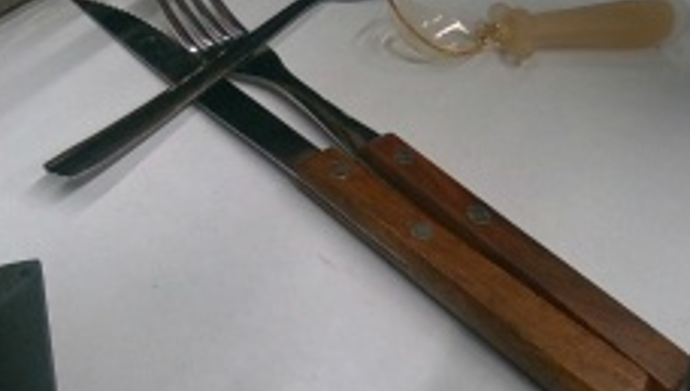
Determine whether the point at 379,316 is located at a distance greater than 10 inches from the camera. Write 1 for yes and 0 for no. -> 0
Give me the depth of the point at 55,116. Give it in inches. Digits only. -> 7.1
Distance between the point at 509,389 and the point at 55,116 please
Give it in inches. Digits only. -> 5.5
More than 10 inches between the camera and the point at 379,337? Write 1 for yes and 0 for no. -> 0
